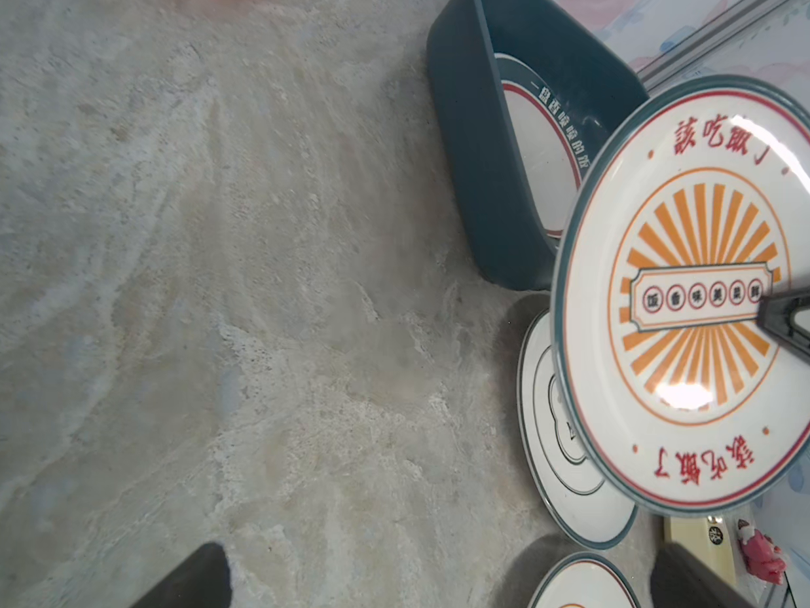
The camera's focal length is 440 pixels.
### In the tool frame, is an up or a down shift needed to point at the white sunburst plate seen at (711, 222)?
up

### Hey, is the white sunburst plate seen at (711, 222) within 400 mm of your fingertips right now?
yes

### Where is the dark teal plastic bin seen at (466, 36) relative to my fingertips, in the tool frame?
right by 14 mm, up by 109 mm, forward by 285 mm

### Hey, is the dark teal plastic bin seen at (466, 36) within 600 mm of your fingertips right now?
yes

